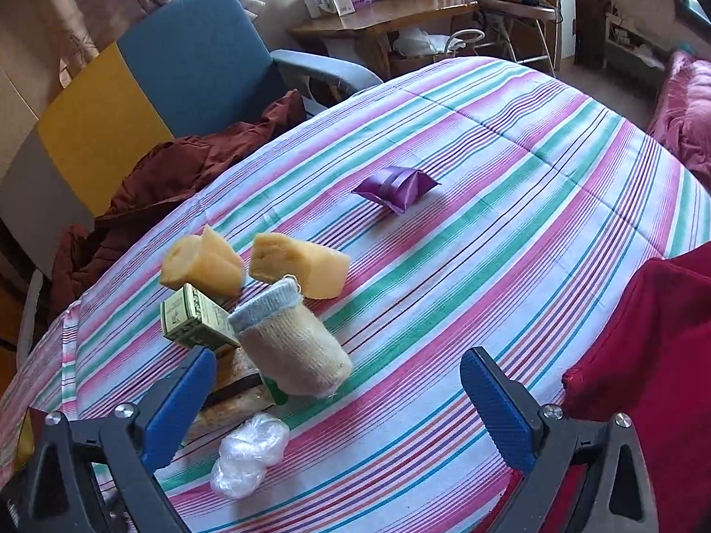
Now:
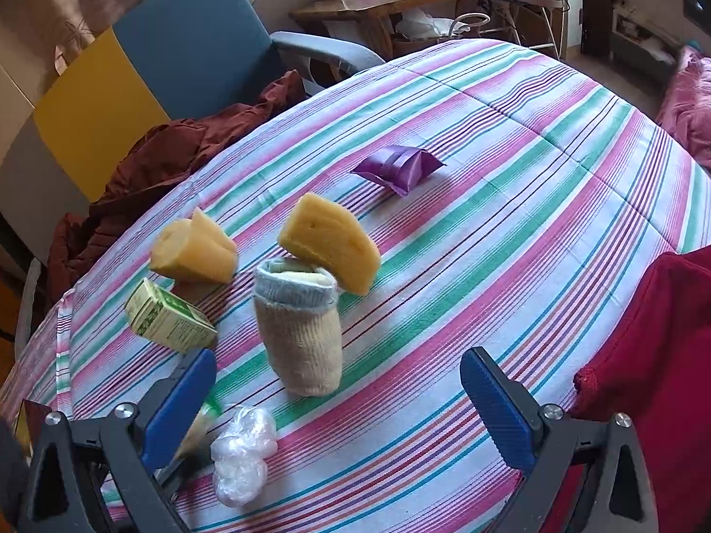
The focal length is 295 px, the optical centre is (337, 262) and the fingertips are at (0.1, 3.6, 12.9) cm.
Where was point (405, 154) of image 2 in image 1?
[402, 174]
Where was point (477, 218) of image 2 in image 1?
[470, 233]
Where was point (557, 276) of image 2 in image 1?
[546, 285]
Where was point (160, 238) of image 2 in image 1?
[168, 254]
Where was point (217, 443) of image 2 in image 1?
[224, 444]
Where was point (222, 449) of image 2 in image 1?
[231, 449]
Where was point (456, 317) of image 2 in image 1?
[450, 326]
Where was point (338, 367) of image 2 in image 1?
[342, 371]
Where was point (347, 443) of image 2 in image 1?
[351, 444]
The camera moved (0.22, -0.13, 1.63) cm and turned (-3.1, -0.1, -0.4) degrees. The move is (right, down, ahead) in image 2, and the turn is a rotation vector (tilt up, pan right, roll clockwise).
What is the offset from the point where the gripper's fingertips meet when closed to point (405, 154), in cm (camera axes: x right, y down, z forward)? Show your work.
Same point in image 1: (402, 174)
Lens distortion: small
With the camera's turn undone = (402, 174) rotated by (3.1, 0.1, 0.4) degrees = (404, 157)
Parallax in y = 157 - 154 = 3 px, too small to triangulate
Depth ≈ 21.8 cm
Right of the camera ≈ 5.3 cm
Down from the camera ≈ -8.6 cm
Offset = (right, down, depth) - fingertips = (5.3, -8.6, 21.8) - (0.1, 3.6, 12.9) = (5.2, -12.2, 8.9) cm
Between the fingers? no
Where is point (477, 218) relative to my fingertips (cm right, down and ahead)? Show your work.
Same point in image 1: (470, 233)
Lens distortion: small
With the camera's turn undone = (470, 233) rotated by (3.1, 0.1, 0.4) degrees = (472, 218)
Parallax in x = 472 - 477 = -5 px, too small to triangulate
Depth ≈ 20.5 cm
Right of the camera ≈ 10.6 cm
Down from the camera ≈ -3.4 cm
Offset = (right, down, depth) - fingertips = (10.6, -3.4, 20.5) - (0.1, 3.6, 12.9) = (10.5, -7.0, 7.6) cm
Between the fingers? no
